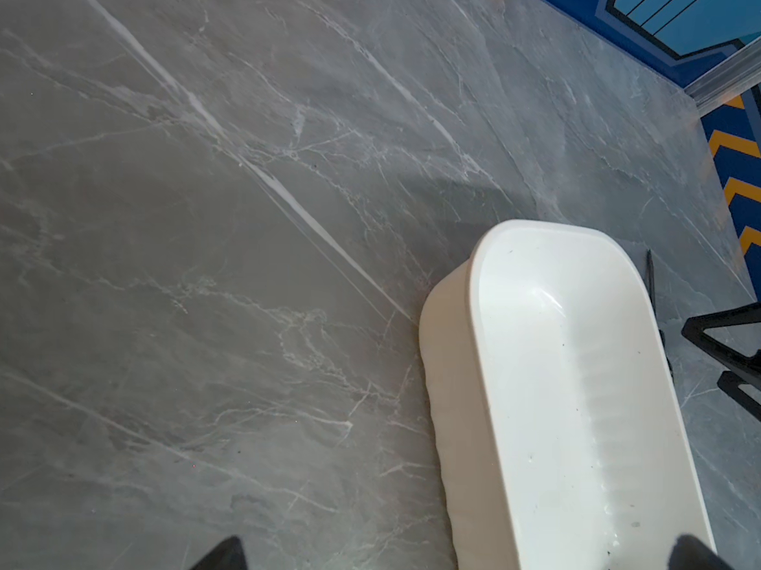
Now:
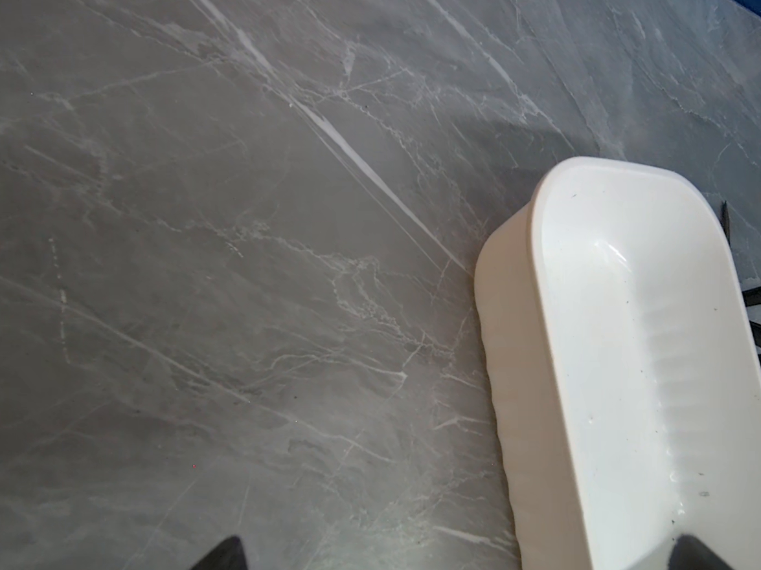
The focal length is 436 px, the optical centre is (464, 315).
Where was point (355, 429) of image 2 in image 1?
[300, 481]
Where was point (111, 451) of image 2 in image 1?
[39, 518]
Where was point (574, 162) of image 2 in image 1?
[510, 224]
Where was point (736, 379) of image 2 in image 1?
[659, 418]
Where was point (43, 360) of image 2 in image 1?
out of view
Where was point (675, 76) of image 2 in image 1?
[604, 137]
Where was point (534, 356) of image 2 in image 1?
[474, 404]
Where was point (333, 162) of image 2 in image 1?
[282, 219]
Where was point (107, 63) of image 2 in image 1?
[51, 125]
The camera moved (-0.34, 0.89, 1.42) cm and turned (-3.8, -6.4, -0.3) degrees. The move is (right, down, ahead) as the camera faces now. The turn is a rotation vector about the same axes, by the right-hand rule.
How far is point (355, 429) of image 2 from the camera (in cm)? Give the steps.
In image 1: (300, 481)
Lens distortion: small, but non-square pixels can throw off triangulation
Depth by eye ≈ 19.1 cm
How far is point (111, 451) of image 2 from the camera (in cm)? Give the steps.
In image 1: (39, 518)
Lens distortion: small, but non-square pixels can throw off triangulation
Depth by eye ≈ 14.6 cm
